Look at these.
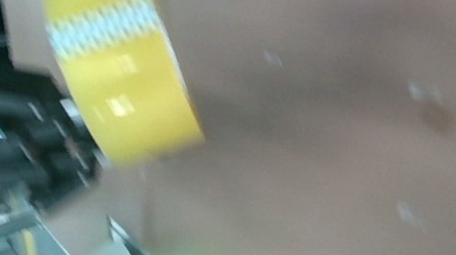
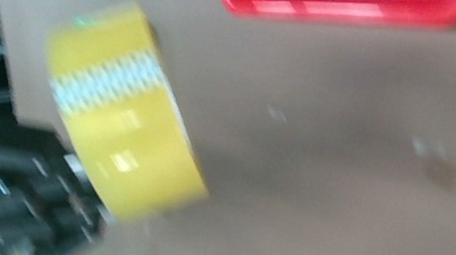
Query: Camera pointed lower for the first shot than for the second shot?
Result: Yes.
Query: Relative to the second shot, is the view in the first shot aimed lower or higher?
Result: Lower.
